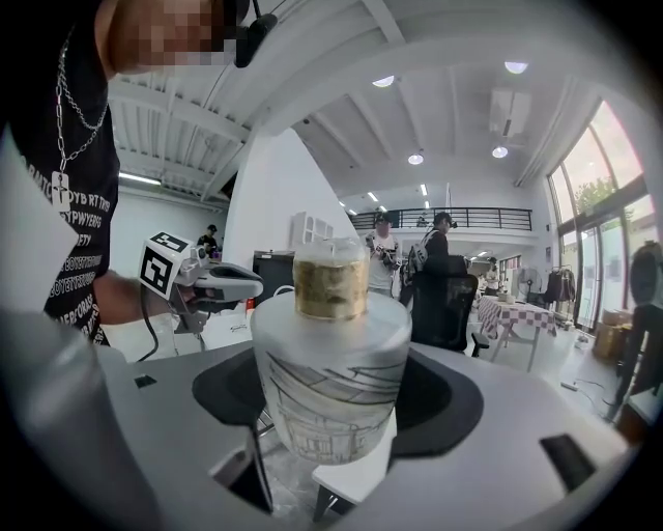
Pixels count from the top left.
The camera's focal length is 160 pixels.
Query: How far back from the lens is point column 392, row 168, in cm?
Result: 575.8
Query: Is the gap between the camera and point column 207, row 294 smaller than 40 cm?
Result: yes
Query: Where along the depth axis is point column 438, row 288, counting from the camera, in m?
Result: 1.093
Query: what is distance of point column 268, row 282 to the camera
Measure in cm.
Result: 134.3
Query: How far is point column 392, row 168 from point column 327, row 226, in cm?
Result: 475.4
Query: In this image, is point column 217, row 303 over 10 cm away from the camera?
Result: yes
